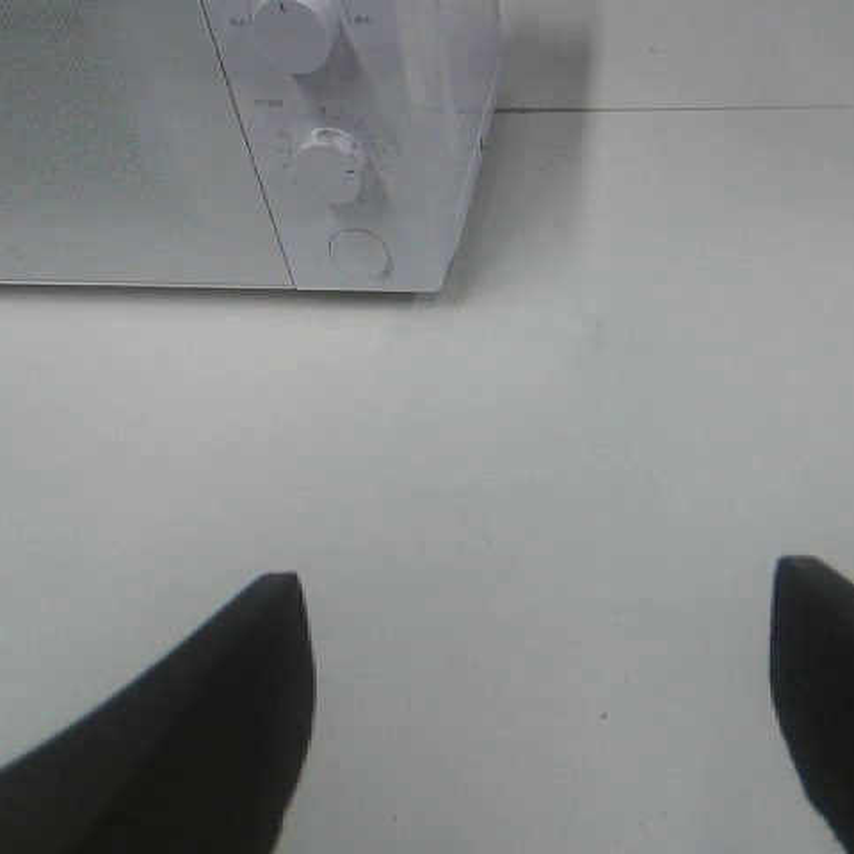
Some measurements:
What's the camera depth reading for the knob at (298,31)? Tell me briefly.

Looks like 0.410 m.

How far should the jaws open to grab the round button at (360,253)? Tell me briefly.

Best guess: 0.034 m.

How distant is the round button at (360,253) from the knob at (298,31)? Tell me briefly.

Around 0.138 m, point to point.

